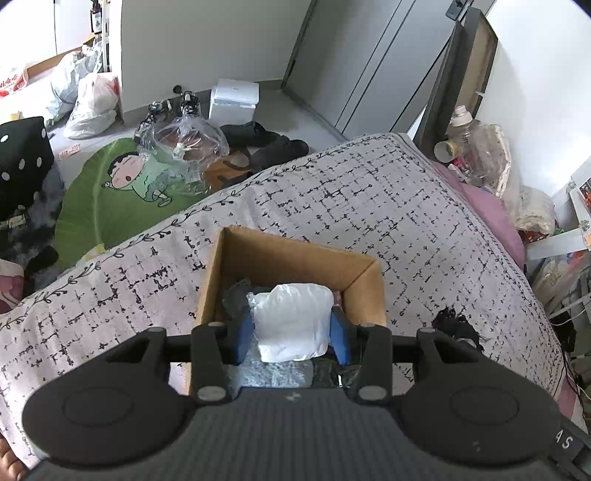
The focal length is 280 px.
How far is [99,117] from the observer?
32.38 inches

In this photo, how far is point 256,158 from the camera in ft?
3.35

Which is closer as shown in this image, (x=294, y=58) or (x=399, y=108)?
(x=399, y=108)

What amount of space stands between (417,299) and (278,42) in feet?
4.45

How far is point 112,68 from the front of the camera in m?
0.80

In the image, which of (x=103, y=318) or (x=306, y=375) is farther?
(x=103, y=318)

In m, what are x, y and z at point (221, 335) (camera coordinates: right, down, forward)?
(-0.027, 0.033, 0.098)

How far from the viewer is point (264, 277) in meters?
0.29

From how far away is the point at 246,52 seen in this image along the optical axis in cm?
105.8

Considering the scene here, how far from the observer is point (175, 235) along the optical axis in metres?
0.30

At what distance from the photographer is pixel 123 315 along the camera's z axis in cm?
24.0

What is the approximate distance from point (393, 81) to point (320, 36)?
465mm

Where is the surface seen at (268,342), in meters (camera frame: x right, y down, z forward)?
(-0.012, 0.050, 0.139)

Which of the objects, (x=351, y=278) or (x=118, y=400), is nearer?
(x=118, y=400)

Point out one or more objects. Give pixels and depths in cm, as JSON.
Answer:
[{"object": "green cartoon mat", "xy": [122, 189], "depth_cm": 80.2}, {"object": "white soft pouch", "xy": [292, 318], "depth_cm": 14.0}, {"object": "pink sheet", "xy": [491, 211], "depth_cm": 54.7}, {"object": "brown cardboard box", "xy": [229, 274], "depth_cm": 28.5}, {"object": "white foam box", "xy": [233, 100], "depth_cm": 100.9}, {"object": "patterned bedspread", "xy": [369, 207], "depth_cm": 41.8}]

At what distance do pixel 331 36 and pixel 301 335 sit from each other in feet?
4.54

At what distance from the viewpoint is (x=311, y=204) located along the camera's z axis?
386 mm

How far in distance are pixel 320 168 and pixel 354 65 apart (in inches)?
37.84
